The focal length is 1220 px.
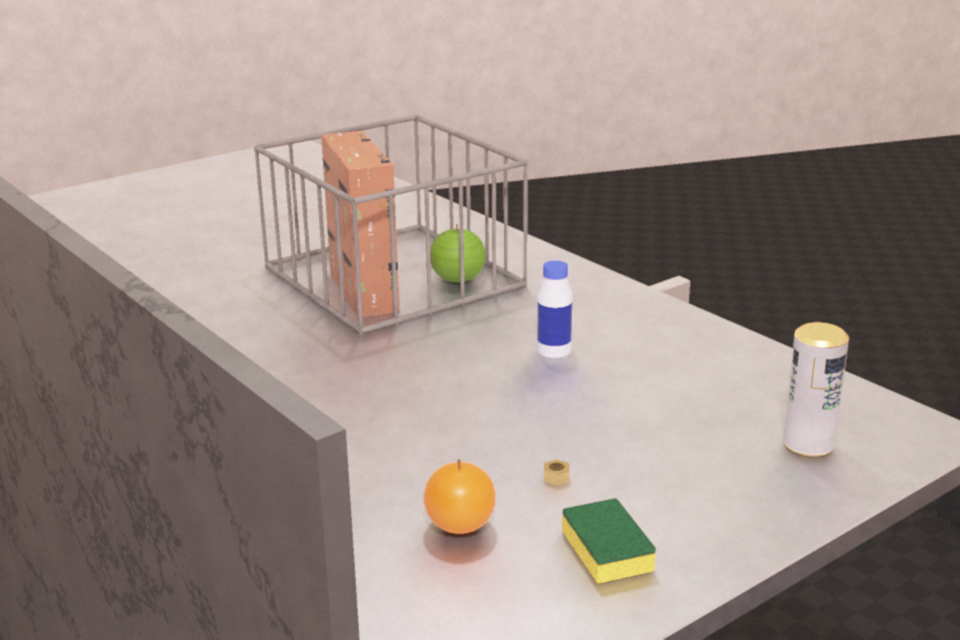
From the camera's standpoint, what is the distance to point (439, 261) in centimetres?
166.7

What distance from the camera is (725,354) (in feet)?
4.887

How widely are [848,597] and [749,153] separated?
9.450 feet

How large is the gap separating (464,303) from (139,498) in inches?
27.42

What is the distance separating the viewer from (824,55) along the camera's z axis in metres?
4.877

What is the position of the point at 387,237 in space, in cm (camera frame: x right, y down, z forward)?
(-11.9, -10.6, 156.3)

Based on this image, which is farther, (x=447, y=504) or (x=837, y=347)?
(x=837, y=347)

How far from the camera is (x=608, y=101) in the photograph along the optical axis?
15.392 feet

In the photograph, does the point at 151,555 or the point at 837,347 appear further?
the point at 837,347

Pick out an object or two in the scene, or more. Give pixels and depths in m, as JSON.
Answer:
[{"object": "box", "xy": [356, 180], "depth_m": 1.518}, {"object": "sponge", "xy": [608, 540], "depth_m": 1.097}]

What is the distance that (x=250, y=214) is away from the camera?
6.434 ft

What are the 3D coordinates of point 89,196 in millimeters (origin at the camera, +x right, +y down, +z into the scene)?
(-658, -208, 2050)

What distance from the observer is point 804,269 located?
12.738 feet

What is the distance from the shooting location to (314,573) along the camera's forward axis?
0.756m

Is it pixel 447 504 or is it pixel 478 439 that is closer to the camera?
pixel 447 504

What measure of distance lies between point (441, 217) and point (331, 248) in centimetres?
29.0

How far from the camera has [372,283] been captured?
5.190 ft

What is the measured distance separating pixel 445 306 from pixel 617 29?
3210 mm
